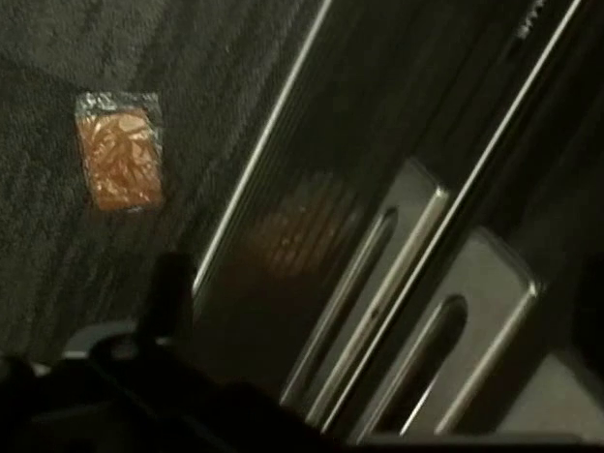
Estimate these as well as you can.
### Depth reading at the point at (69, 35)?
Its depth is about 0.878 m.

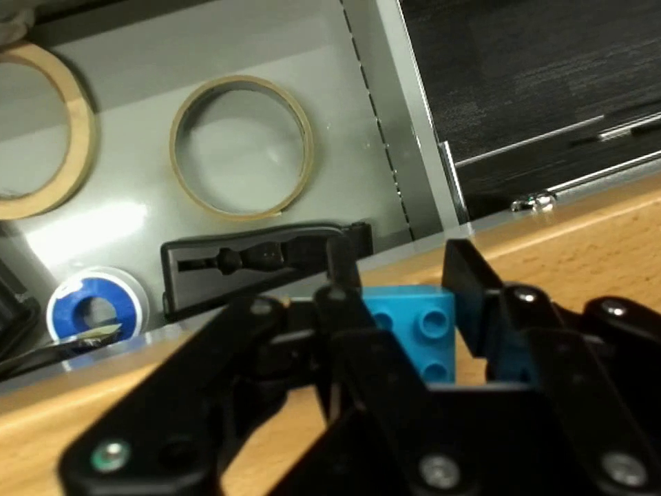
### Depth reading at the point at (525, 74)?
Its depth is about 1.134 m.

